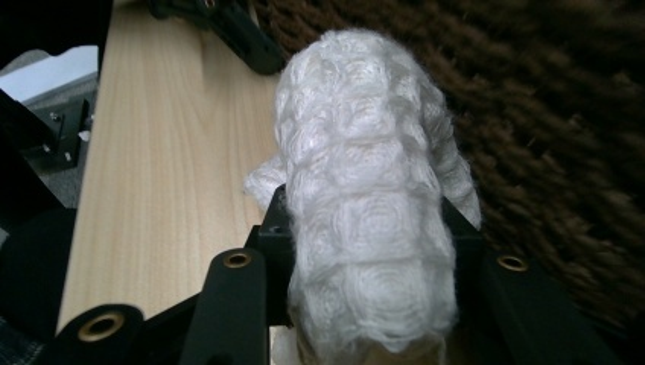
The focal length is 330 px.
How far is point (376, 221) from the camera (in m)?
0.062
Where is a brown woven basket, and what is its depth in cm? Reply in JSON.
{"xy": [534, 63], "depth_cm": 6.4}
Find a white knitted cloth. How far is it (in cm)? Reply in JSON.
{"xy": [368, 163], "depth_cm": 6.7}
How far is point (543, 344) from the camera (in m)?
0.049
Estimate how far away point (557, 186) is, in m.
0.073
